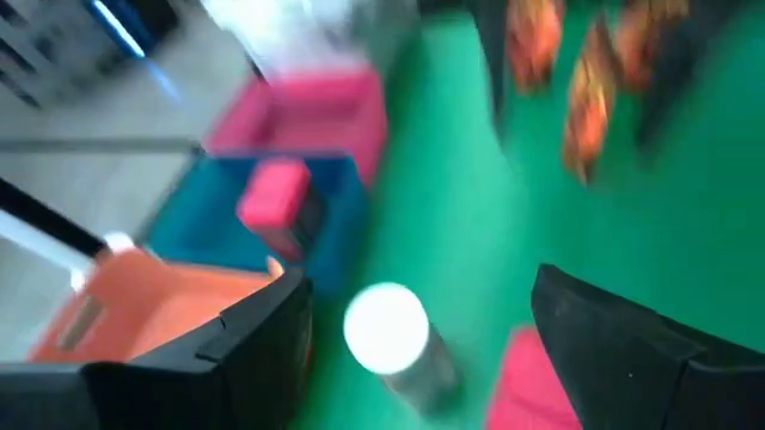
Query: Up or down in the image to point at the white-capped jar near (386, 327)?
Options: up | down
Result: down
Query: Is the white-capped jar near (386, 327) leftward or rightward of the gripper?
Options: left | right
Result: left
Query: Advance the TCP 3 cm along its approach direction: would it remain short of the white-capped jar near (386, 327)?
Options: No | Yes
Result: Yes
